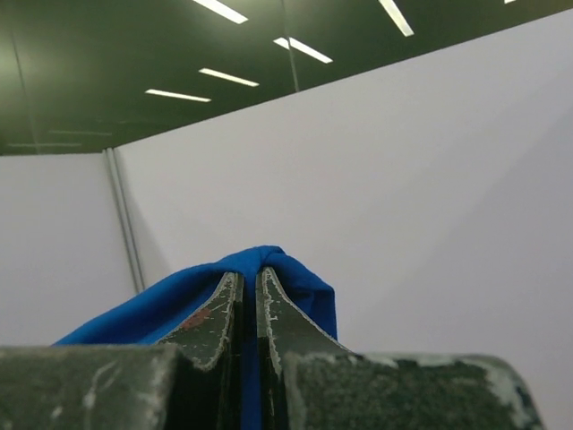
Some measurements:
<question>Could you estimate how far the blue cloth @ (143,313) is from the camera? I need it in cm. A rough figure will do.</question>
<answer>16</answer>
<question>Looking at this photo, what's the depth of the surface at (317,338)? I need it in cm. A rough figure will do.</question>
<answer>8</answer>
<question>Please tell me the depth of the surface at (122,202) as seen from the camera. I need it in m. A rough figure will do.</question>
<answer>1.09</answer>
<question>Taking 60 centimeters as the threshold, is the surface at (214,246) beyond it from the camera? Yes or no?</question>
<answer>Yes.</answer>
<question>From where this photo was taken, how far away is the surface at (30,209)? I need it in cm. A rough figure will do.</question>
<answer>91</answer>
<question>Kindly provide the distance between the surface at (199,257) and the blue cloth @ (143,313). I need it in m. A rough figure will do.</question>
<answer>0.83</answer>
